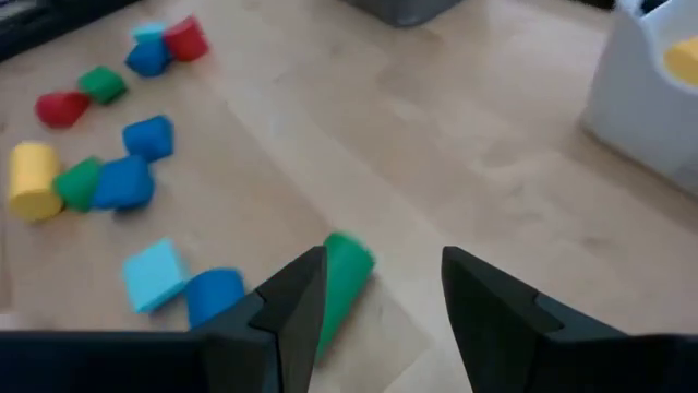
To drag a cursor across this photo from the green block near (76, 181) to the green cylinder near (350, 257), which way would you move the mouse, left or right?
Right.
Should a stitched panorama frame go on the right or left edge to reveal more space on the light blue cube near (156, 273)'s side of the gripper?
Left.
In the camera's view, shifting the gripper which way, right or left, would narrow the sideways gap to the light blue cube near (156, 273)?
Left.
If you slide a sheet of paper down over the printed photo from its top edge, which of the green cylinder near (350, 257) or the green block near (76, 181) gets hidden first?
The green block.
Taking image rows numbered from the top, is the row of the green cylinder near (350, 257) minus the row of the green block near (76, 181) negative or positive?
Positive.
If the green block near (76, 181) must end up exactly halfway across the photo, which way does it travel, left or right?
Right.
